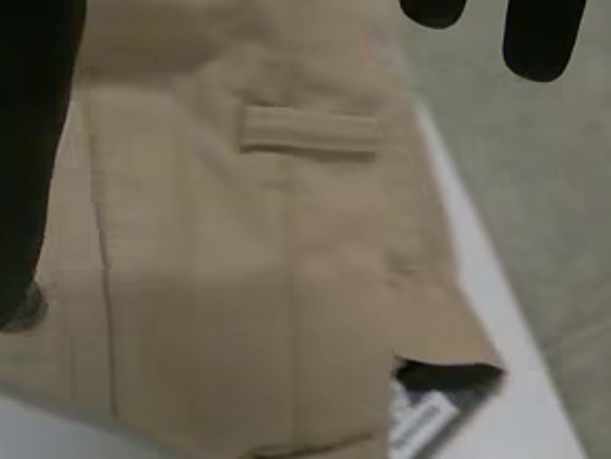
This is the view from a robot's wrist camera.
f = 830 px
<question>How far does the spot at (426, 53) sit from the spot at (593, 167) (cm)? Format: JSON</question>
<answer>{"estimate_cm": 20.8}</answer>
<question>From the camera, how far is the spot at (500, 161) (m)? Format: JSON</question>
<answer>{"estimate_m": 0.688}</answer>
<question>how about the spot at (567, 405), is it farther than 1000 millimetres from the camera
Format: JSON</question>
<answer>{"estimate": false}</answer>
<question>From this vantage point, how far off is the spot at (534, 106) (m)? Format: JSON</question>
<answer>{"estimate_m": 0.678}</answer>
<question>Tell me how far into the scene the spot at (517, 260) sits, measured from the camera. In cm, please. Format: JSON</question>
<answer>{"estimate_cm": 65.7}</answer>
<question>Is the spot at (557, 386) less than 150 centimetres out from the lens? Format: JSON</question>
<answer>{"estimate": true}</answer>
